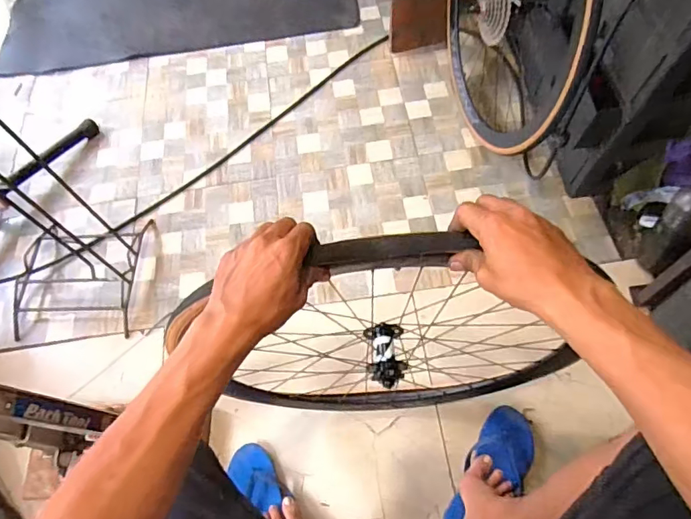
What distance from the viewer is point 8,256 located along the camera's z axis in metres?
1.297

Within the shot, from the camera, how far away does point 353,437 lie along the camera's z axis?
1.023 metres

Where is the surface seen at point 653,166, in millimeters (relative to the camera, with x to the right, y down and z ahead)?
(683, -207, 1105)

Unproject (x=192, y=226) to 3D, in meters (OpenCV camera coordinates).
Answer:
(-0.412, -0.090, 1.280)

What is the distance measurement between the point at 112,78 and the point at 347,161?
32.39 inches

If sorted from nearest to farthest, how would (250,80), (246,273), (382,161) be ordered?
1. (246,273)
2. (382,161)
3. (250,80)

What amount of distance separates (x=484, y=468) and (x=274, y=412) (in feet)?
1.429

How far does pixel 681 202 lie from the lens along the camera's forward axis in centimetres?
97.9

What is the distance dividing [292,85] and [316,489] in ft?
3.658

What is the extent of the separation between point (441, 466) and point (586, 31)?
847 mm

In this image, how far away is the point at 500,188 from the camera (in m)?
1.256

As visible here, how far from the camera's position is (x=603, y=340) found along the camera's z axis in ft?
1.213

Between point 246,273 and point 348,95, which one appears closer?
point 246,273

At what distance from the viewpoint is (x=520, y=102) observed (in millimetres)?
1244

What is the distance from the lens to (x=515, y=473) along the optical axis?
0.943 metres

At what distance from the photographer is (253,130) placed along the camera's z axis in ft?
4.589

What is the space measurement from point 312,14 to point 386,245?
4.694 feet

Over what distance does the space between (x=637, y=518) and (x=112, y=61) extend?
5.760ft

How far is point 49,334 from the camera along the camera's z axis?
1.167 meters

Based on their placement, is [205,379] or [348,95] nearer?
[205,379]

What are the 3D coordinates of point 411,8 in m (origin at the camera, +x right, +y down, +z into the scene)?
(0.184, -0.716, 1.381)

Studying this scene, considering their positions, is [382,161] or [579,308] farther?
[382,161]

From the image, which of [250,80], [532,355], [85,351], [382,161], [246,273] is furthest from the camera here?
[250,80]
